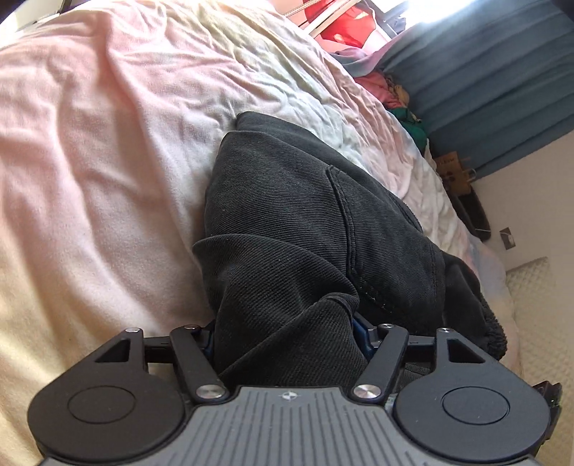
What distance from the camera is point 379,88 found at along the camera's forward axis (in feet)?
4.137

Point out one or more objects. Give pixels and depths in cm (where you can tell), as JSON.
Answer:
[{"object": "pastel blanket", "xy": [108, 151], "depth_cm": 14.8}, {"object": "teal curtain", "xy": [494, 72]}]

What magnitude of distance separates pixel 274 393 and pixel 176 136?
0.198 m

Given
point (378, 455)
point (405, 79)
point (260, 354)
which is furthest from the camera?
point (405, 79)

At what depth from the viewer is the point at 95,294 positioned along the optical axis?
12.0 cm

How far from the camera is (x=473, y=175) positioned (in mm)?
1649

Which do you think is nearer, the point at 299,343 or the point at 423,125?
the point at 299,343

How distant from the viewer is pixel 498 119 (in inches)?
50.24

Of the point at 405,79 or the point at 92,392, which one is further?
the point at 405,79

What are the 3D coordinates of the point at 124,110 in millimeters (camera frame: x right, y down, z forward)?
(-128, -109, 158)

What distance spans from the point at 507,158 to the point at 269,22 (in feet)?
6.499

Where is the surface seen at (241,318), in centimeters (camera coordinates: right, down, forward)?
(-2.1, 2.9, 11.4)

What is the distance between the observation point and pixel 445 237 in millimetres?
901

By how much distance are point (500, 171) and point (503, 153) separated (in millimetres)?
183

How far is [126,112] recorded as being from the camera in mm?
159

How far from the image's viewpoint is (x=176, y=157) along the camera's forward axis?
0.181 metres

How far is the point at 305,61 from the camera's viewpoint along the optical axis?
1.473ft

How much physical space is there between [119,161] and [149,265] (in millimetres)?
78
